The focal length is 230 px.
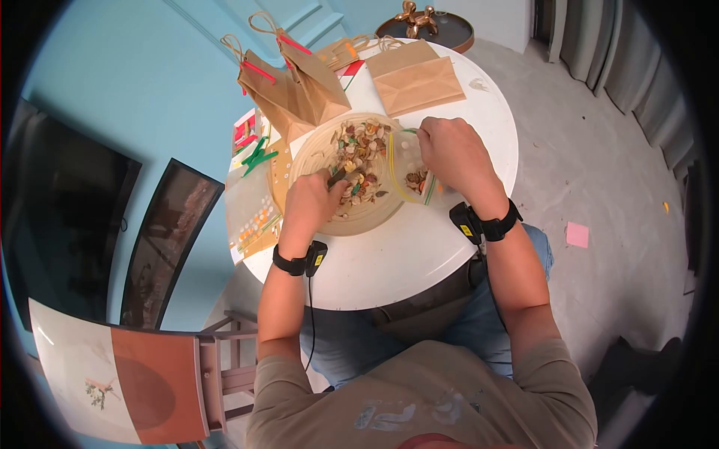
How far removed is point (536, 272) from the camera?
24.6 centimetres

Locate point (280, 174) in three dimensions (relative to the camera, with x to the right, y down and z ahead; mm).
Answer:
(-200, -126, 626)

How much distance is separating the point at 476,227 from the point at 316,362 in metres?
0.494

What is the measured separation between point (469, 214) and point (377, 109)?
38.3cm

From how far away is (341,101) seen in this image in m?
0.573

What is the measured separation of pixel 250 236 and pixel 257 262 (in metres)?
0.077

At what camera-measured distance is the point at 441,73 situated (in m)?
0.450

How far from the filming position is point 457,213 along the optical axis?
307mm

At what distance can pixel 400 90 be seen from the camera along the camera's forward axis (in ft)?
1.624

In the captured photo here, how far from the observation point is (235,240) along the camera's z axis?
0.614 m

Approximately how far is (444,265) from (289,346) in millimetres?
326

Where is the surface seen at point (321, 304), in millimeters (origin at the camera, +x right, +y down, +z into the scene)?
(-64, 183, 466)

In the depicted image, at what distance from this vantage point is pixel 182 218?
39.07 inches

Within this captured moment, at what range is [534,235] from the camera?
34.4 centimetres

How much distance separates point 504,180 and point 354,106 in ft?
1.407

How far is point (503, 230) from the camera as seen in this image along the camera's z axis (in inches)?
9.89

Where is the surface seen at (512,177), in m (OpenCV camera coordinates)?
(0.326, -0.083, 0.375)

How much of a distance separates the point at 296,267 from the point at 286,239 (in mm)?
53
